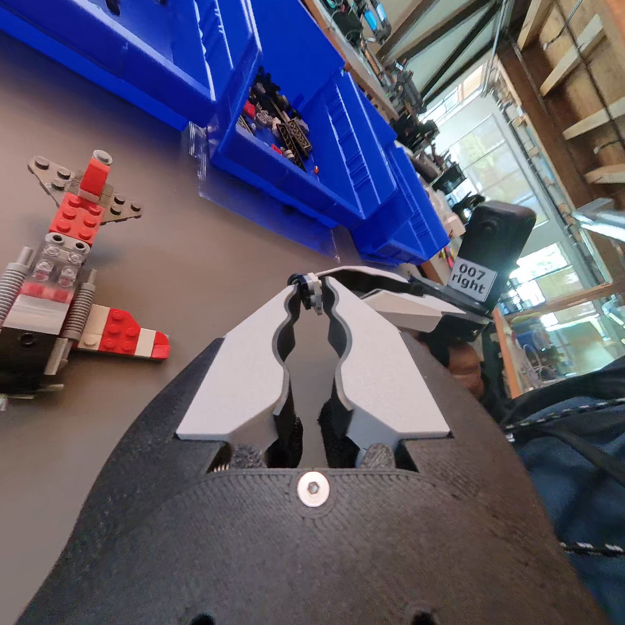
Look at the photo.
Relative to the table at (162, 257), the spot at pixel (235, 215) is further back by 7.3 cm.
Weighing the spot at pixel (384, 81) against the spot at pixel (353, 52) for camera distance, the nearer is the spot at pixel (353, 52).
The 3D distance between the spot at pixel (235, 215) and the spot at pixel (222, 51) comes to 12.5 cm.
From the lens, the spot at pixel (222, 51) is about 21.3 cm away.
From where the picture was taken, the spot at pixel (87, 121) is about 18.5 cm away.
